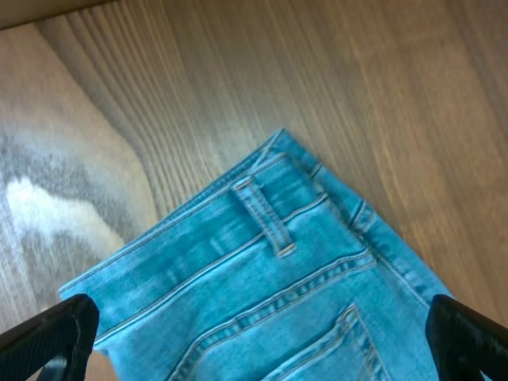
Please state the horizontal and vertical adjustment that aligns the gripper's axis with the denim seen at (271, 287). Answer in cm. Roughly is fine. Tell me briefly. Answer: Go 1 cm to the right and 10 cm down.
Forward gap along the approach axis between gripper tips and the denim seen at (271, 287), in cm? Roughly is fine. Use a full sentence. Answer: Projected onto the approach axis, the distance from the fingertips to the denim comes to 13 cm.
